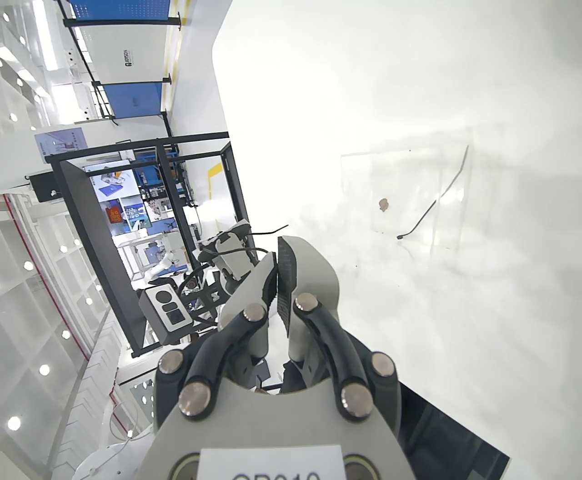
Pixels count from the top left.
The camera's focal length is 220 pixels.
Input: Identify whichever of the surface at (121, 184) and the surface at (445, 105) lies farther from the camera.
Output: The surface at (121, 184)
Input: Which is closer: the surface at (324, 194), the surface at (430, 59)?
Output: The surface at (430, 59)
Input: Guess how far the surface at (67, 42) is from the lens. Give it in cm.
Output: About 286.6 cm
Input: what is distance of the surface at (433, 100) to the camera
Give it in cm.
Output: About 16.8 cm
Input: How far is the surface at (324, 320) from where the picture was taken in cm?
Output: About 7.7 cm
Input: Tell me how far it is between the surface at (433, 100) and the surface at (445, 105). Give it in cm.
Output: About 1.1 cm
